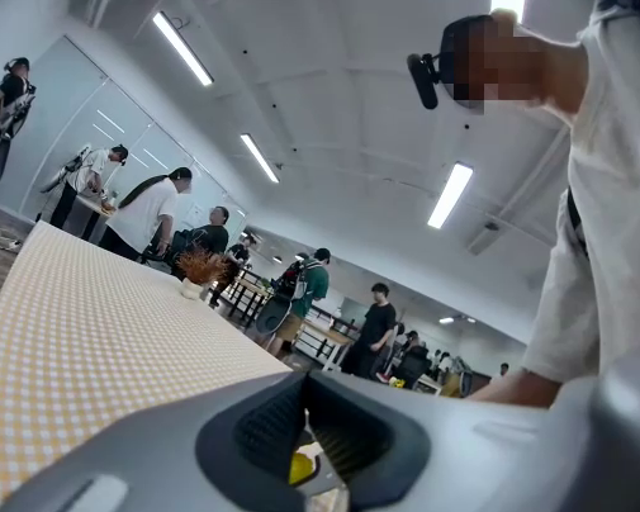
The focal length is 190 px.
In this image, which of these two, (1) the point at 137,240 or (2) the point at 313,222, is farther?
(2) the point at 313,222

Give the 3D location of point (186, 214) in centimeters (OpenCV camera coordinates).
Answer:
(-260.1, -87.1, 324.9)

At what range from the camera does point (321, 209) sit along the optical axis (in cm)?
457.1

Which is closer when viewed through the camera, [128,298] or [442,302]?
[128,298]

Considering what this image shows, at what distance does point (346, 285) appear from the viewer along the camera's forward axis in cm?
531.9

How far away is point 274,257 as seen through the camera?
6.094 metres

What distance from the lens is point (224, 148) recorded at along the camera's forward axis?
3527 mm

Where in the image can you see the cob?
(303, 469)

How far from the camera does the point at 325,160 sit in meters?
3.850

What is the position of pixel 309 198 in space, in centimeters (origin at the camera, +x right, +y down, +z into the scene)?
(-24.2, -146.4, 476.9)

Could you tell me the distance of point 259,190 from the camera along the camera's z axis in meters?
4.882

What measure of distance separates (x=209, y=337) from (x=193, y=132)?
12.910ft

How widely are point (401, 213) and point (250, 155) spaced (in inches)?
141.51

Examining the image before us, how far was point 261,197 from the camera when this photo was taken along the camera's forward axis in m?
5.059

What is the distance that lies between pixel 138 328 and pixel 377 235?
4128mm

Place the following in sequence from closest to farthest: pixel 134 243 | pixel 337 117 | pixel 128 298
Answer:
1. pixel 128 298
2. pixel 134 243
3. pixel 337 117

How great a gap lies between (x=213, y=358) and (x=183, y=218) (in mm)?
3786

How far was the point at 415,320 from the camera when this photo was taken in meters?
5.088
